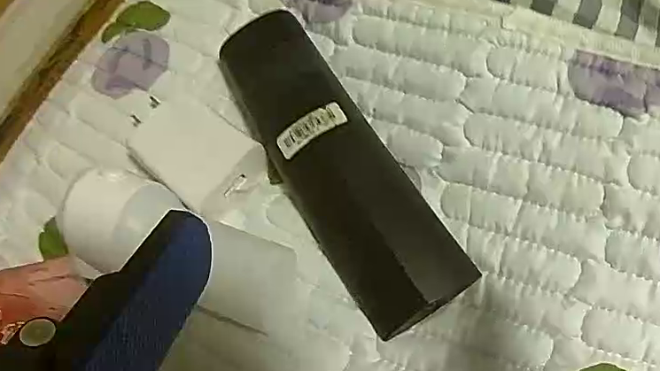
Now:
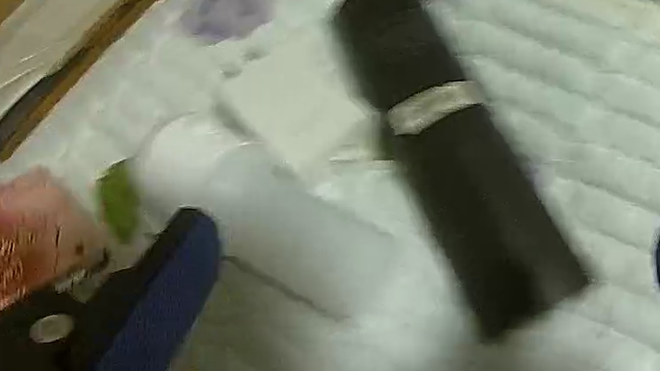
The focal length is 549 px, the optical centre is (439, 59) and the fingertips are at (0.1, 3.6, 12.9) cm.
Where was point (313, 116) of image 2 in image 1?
[211, 151]
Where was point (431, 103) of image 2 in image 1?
[309, 126]
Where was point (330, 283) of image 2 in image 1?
[242, 301]
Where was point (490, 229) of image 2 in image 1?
[376, 235]
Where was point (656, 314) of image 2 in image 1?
[543, 299]
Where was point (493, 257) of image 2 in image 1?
[382, 260]
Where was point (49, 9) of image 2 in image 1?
out of view
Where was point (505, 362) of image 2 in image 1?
[402, 356]
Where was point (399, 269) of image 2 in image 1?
[301, 281]
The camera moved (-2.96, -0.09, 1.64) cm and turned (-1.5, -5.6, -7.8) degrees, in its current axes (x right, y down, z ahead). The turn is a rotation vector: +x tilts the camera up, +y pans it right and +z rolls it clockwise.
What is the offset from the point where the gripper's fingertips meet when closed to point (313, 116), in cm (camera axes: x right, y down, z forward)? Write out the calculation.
Match in image 1: (211, 151)
Lens distortion: too large to triangulate
Estimated depth ~ 19.5 cm
Right of the camera = (x - centre x) * depth / focal length = (313 - 439) * 19.5 / 549 = -4.5 cm
Down from the camera = (y - centre y) * depth / focal length = (116 - 59) * 19.5 / 549 = 2.0 cm
From the fingertips = (right, down, depth) - fingertips = (-4.5, 2.0, 19.5) - (0.1, 3.6, 12.9) = (-4.6, -1.6, 6.6) cm
Between the fingers? no
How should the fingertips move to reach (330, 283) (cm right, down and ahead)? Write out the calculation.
Match in image 1: (242, 301)
Lens distortion: too large to triangulate
Estimated depth ~ 16.2 cm
Right of the camera ~ -3.5 cm
Down from the camera ~ 7.1 cm
From the fingertips = (right, down, depth) - fingertips = (-3.5, 7.1, 16.2) - (0.1, 3.6, 12.9) = (-3.6, 3.5, 3.3) cm
Between the fingers? no
